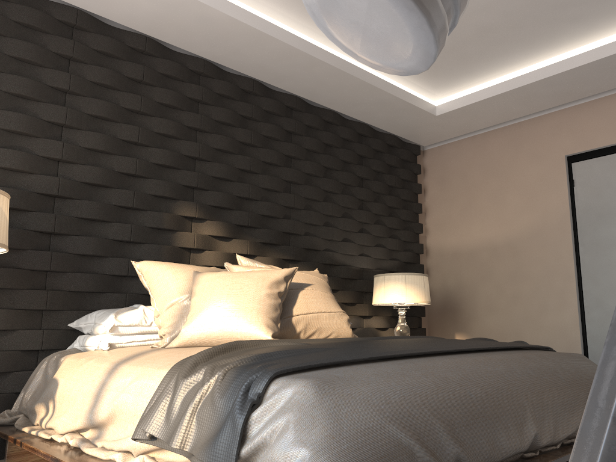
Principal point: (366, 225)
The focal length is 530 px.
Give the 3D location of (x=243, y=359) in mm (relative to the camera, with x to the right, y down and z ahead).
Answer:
(-365, 397, 1571)

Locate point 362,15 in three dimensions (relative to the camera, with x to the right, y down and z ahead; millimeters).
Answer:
(-1, -84, 212)

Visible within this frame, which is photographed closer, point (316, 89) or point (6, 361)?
point (6, 361)

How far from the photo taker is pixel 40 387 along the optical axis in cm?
246

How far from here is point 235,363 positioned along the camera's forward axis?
61.2 inches

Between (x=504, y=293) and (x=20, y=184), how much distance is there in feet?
11.9

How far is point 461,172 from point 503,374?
348cm

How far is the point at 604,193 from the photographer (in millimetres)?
4187

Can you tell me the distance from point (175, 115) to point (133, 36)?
52 centimetres

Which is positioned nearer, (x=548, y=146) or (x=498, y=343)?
(x=498, y=343)

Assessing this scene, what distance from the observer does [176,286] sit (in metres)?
2.58

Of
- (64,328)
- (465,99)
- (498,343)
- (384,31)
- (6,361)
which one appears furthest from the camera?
(465,99)

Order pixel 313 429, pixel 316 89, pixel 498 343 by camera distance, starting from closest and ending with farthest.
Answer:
pixel 313 429 < pixel 498 343 < pixel 316 89

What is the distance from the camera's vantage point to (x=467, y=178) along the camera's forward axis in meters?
5.05

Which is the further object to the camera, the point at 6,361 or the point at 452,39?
the point at 452,39

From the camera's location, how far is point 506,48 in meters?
3.84

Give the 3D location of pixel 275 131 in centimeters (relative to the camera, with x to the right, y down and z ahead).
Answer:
(-67, -70, 395)

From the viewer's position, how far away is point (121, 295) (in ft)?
9.75

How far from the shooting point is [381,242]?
4719mm

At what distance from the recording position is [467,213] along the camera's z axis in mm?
4994

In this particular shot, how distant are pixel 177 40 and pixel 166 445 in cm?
265

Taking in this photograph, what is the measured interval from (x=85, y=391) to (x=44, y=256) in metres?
0.97

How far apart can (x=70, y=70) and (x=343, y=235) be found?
88.2 inches
